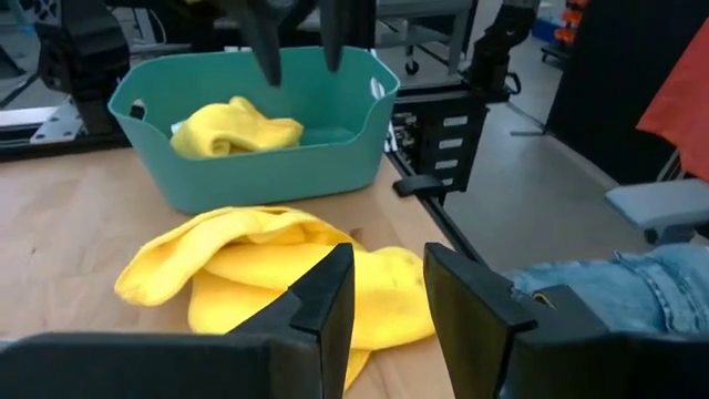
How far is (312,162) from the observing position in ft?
1.171

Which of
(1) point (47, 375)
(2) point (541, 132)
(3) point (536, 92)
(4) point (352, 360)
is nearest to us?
(1) point (47, 375)

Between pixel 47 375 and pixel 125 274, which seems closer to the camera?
pixel 47 375

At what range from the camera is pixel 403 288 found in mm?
265

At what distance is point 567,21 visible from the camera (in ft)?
10.458

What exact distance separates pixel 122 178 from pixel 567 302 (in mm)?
478

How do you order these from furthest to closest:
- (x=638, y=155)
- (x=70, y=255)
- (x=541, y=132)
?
(x=541, y=132) > (x=638, y=155) > (x=70, y=255)

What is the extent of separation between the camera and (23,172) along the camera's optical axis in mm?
441

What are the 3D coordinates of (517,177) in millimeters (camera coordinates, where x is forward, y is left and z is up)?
(1861, -833, 132)

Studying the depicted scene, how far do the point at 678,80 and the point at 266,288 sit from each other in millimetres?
1812

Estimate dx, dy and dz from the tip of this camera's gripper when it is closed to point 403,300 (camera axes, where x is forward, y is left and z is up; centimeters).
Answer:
(15.5, -2.4, -5.3)

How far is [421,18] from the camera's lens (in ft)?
8.945

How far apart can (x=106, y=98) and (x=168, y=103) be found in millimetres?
113

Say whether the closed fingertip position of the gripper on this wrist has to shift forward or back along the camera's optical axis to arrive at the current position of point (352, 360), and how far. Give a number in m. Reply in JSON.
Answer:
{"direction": "forward", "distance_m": 0.141}

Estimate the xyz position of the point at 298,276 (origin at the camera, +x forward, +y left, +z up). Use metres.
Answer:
(0.272, 0.045, -0.055)

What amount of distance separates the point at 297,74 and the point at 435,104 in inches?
9.68

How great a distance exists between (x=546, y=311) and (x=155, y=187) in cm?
44.7

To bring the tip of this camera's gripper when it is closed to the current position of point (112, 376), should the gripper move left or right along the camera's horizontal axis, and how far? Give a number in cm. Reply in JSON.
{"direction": "left", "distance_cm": 3.4}

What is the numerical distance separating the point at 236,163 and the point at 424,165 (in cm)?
40.4

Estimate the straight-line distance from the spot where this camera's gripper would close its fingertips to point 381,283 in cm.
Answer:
15.9

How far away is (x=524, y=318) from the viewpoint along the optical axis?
0.203ft

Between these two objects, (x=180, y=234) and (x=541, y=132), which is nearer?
(x=180, y=234)

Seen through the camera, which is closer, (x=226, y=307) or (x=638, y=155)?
(x=226, y=307)

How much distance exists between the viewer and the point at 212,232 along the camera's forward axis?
0.270 meters

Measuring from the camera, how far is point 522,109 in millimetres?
2570

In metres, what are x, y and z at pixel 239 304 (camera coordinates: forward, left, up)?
(0.260, 0.085, -0.073)

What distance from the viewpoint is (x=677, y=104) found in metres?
1.404
